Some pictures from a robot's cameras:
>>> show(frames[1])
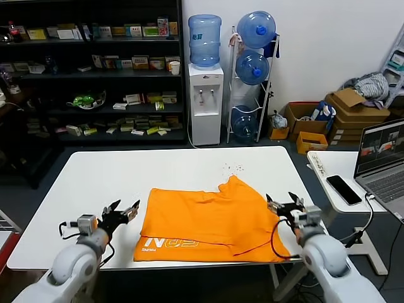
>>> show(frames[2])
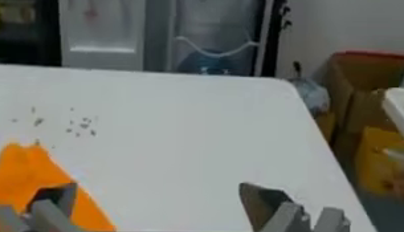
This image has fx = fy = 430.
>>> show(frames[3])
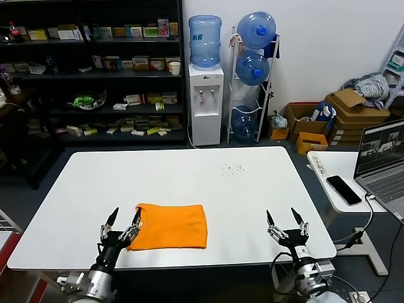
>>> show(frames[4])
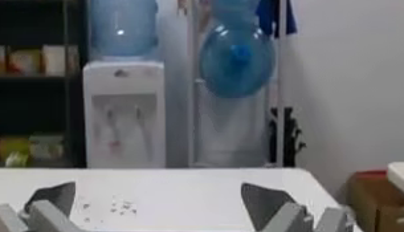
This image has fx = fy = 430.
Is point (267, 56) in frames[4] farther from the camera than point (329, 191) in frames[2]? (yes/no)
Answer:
yes
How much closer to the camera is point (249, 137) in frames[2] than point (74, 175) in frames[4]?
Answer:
0.18 metres
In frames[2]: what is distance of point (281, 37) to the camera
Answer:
1.96 metres
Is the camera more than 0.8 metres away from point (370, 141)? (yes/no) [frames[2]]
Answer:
yes
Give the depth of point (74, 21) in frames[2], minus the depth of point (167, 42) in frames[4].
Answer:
-0.45 metres
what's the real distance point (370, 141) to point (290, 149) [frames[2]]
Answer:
1.30 metres
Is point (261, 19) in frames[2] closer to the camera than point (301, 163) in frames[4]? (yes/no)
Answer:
yes
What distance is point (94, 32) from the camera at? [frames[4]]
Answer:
1.62 metres
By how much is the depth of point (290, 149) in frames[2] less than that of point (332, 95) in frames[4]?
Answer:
1.51 metres
